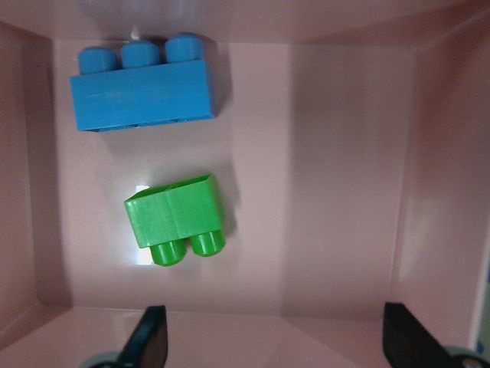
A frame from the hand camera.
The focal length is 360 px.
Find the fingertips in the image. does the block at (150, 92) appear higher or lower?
Higher
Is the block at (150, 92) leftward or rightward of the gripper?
Left
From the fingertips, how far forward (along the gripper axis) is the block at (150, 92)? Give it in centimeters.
~9.8 cm
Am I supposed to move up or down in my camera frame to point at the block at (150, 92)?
Up
